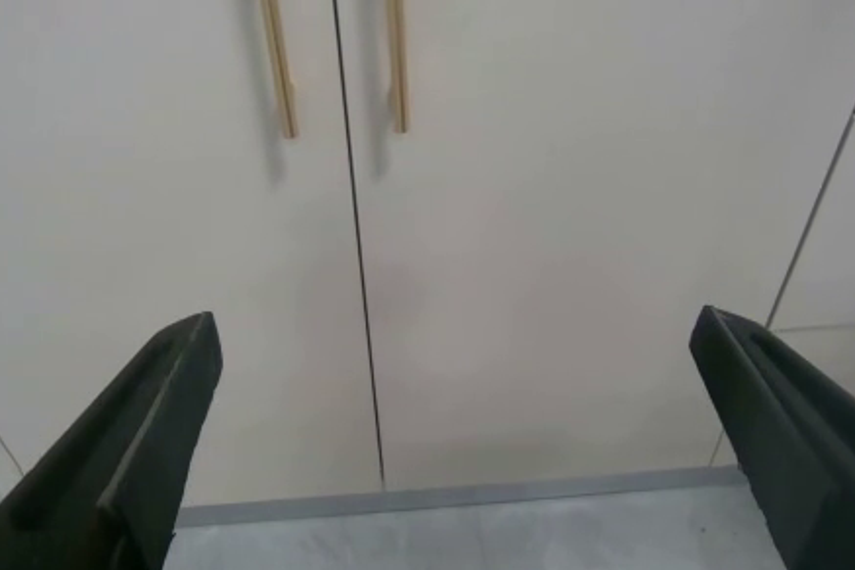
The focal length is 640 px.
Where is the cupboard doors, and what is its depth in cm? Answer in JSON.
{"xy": [574, 234], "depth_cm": 56.9}
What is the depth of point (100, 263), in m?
0.542
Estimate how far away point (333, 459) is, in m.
0.731
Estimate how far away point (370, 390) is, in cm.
66.9
